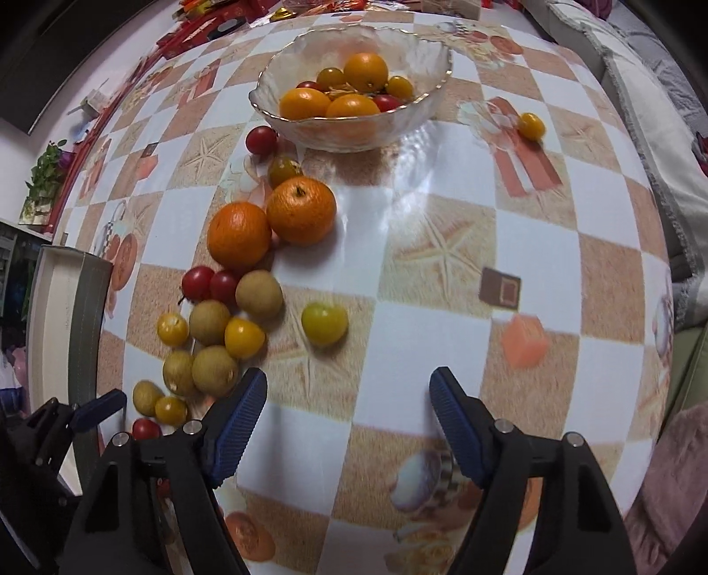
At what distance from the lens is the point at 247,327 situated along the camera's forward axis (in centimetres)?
13.2

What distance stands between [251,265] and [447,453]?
147 millimetres

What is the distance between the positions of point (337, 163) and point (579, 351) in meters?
0.190

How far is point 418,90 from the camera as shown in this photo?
146mm

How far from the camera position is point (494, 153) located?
5.62 inches

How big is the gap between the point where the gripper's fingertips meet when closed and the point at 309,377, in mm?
25

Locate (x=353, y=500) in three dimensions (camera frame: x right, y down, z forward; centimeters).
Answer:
(0.3, 11.2, 12.4)

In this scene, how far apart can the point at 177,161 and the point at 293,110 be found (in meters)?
0.133

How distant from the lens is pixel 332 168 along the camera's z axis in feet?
0.519

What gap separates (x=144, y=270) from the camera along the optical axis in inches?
6.83

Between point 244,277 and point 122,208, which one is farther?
point 122,208

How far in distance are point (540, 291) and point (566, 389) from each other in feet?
0.199

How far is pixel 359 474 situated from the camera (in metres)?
0.127

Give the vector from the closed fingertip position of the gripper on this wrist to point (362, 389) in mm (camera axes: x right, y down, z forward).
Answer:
(6, 8, 5)

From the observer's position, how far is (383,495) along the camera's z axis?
0.122 meters

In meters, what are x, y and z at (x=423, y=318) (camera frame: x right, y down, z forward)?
(0.038, 0.008, 0.135)

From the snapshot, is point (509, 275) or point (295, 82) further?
point (295, 82)

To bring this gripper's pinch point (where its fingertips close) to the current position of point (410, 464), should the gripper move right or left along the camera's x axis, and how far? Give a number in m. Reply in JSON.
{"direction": "right", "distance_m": 0.032}

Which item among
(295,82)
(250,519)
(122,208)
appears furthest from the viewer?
(122,208)

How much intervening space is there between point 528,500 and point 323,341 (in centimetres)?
16.1

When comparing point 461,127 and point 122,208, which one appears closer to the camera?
point 461,127

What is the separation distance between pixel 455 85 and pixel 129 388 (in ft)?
1.189

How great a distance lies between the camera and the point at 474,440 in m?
0.070

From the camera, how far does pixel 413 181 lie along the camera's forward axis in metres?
0.148

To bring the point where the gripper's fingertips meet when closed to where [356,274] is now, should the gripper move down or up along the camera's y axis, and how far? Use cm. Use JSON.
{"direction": "up", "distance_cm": 5.2}

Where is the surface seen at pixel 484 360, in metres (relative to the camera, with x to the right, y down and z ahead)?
(0.071, 0.030, 0.127)

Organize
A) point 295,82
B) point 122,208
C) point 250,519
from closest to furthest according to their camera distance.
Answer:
point 250,519, point 295,82, point 122,208
